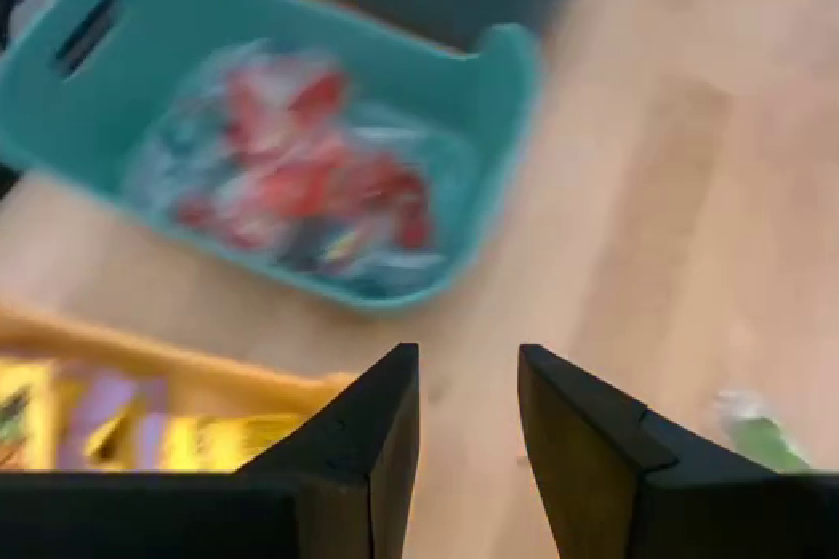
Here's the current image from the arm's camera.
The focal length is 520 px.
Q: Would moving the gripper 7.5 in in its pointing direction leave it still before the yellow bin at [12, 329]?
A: No.
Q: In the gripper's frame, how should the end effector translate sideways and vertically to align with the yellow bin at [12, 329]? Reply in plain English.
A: You'd move 7.0 in left and 1.4 in down.
